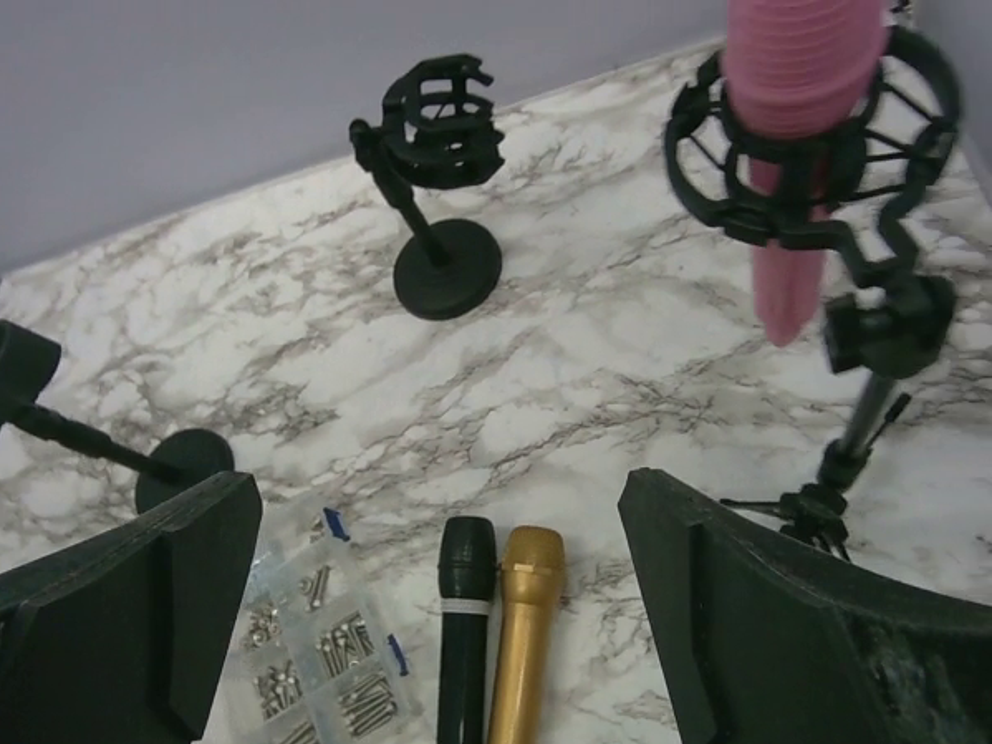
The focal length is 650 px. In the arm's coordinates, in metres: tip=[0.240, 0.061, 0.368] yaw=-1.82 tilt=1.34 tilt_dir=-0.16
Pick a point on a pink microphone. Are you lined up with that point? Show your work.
Pink microphone: pixel (799, 62)
Where the gripper would land if lowered straight down: (630, 640)
Error right in the image ≈ 0.103 m
Error up in the image ≈ 0.120 m
Image right, in the arm's axes = (cos(yaw), sin(yaw)) = (cos(-1.82), sin(-1.82)) = (-0.247, -0.969)
Image up, in the arm's axes = (-sin(yaw), cos(yaw)) = (0.969, -0.247)
Move = error right × image right + error up × image up = 0.103 × (-0.247, -0.969) + 0.120 × (0.969, -0.247) = (0.091, -0.129) m
Target = tip + move = (0.240, 0.061) + (0.091, -0.129) = (0.331, -0.068) m
Length of the move = √(0.091² + (-0.129)²) = 0.158 m
Lined up (within 0.02 m)? 0.158 ≥ 0.02, so no
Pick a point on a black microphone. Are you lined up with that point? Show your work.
Black microphone: pixel (467, 545)
Where the gripper would land if lowered straight down: (630, 640)
Error right in the image ≈ -0.106 m
Error up in the image ≈ 0.066 m
Image right, in the arm's axes = (cos(yaw), sin(yaw)) = (cos(-1.82), sin(-1.82)) = (-0.247, -0.969)
Image up, in the arm's axes = (-sin(yaw), cos(yaw)) = (0.969, -0.247)
Move = error right × image right + error up × image up = -0.106 × (-0.247, -0.969) + 0.066 × (0.969, -0.247) = (0.090, 0.086) m
Target = tip + move = (0.240, 0.061) + (0.090, 0.086) = (0.330, 0.147) m
Length of the move = √(0.090² + 0.086²) = 0.124 m
Lined up (within 0.02 m)? 0.124 ≥ 0.02, so no
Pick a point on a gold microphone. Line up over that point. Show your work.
Gold microphone: pixel (534, 562)
Where the gripper would land if lowered straight down: (630, 640)
Error right in the image ≈ -0.055 m
Error up in the image ≈ 0.050 m
Image right, in the arm's axes = (cos(yaw), sin(yaw)) = (cos(-1.82), sin(-1.82)) = (-0.247, -0.969)
Image up, in the arm's axes = (-sin(yaw), cos(yaw)) = (0.969, -0.247)
Move = error right × image right + error up × image up = -0.055 × (-0.247, -0.969) + 0.050 × (0.969, -0.247) = (0.062, 0.041) m
Target = tip + move = (0.240, 0.061) + (0.062, 0.041) = (0.302, 0.102) m
Length of the move = √(0.062² + 0.041²) = 0.074 m
Lined up already (within 0.02 m)? 0.074 ≥ 0.02, so no
